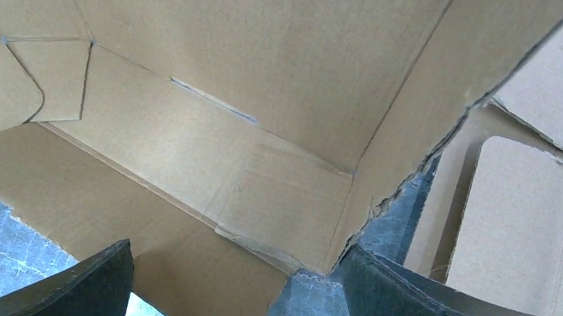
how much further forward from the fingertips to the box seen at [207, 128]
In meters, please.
0.072
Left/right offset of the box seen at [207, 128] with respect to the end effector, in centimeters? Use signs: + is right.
-1.5
